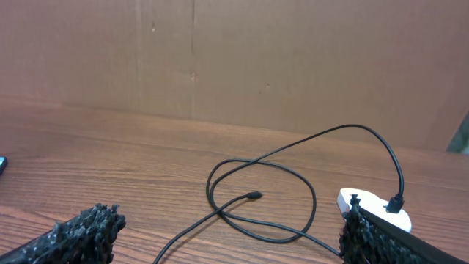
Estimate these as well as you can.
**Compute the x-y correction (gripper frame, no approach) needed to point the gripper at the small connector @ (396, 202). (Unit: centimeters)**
right 19.7; down 12.4

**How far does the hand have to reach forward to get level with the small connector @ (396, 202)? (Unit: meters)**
0.152

